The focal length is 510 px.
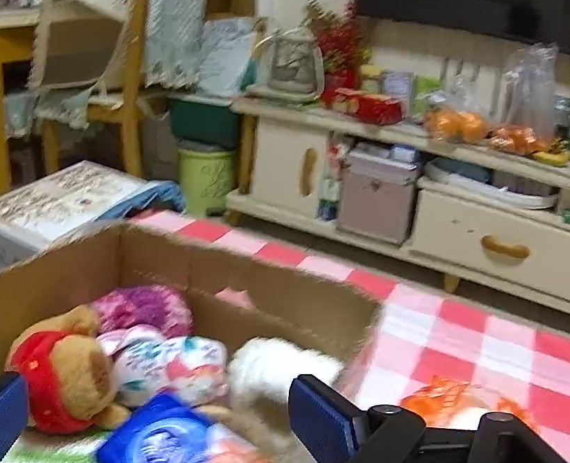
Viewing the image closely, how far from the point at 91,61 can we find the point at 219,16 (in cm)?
51.3

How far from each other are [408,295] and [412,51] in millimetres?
1214

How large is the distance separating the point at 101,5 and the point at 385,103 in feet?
2.814

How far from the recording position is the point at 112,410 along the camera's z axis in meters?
0.277

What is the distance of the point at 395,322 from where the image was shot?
0.481 meters

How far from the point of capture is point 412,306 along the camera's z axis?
1.674ft

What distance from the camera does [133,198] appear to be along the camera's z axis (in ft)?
2.194

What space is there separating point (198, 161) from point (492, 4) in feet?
3.520

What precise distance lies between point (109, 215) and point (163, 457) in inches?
17.59

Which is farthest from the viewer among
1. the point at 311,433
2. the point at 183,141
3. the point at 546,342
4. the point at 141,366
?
the point at 183,141

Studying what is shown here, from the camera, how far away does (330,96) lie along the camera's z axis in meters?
1.482

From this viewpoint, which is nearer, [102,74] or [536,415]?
[536,415]

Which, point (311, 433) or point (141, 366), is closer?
point (311, 433)

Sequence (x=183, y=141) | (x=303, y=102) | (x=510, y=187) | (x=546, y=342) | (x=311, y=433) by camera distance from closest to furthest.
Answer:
(x=311, y=433), (x=546, y=342), (x=510, y=187), (x=303, y=102), (x=183, y=141)

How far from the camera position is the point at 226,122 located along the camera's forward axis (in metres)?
1.648

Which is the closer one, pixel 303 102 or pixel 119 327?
pixel 119 327

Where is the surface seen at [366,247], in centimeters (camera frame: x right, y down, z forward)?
(23.4, 4.3, 147.5)

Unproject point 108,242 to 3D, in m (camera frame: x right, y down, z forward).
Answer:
(-0.128, 0.008, 0.368)

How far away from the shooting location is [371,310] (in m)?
0.306

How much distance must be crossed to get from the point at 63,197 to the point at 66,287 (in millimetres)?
383

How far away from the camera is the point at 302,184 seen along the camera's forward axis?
1549 mm

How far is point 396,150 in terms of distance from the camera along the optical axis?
4.509ft

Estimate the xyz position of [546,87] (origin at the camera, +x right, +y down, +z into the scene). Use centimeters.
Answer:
(70.4, -36.9, 120.7)
